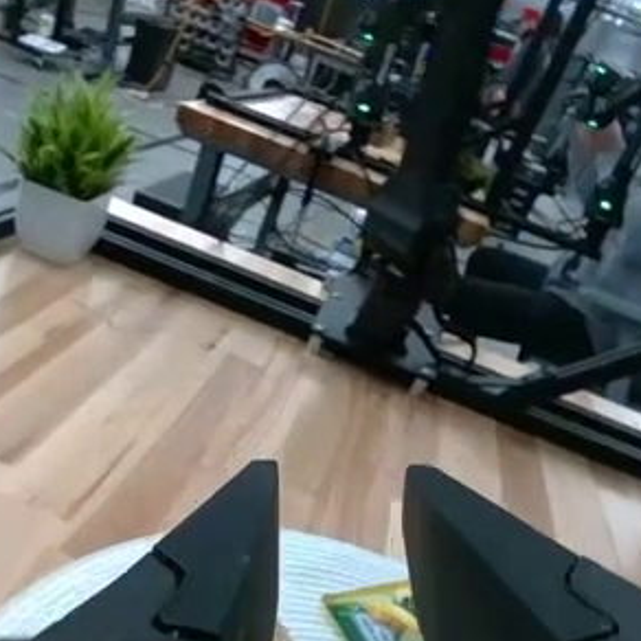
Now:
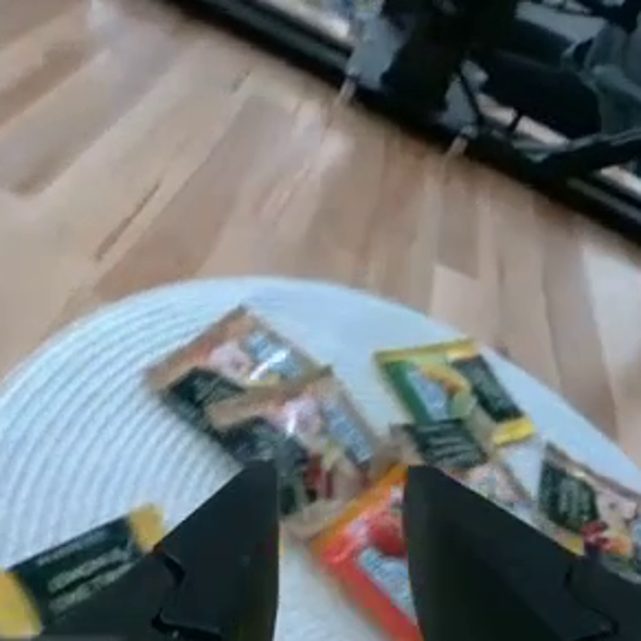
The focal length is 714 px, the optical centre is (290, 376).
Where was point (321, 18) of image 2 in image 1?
[293, 281]
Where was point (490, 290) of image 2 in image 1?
hidden
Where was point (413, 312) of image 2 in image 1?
[366, 552]
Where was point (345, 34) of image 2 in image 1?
[316, 291]
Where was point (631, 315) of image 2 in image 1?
[597, 537]
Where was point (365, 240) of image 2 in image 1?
[325, 482]
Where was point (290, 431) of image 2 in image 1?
out of view
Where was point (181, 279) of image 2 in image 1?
[143, 533]
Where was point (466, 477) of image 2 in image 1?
out of view
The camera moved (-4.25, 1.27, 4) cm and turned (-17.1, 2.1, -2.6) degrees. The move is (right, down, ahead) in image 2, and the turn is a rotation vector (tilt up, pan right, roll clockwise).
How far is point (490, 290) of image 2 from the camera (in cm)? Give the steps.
Same point in image 1: hidden, so can't triangulate
Depth: about 48.3 cm
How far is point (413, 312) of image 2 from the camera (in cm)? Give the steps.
Same point in image 1: (366, 552)
Lens distortion: small
Corrected for the turn = (366, 552) rotated by (17.1, -2.1, 2.6) degrees = (335, 338)
Disparity in x = 335 - 413 = -78 px
Pixels from centre = 335 - 290 = 45 px
Depth = (focal length * move right - pixels from centre * move ahead) / disparity = (714 * (-4.25) - 45 * 4) / (-78) = (-3034.5 - 180) / (-78) = -3214.5 / (-78) = 41.2 cm
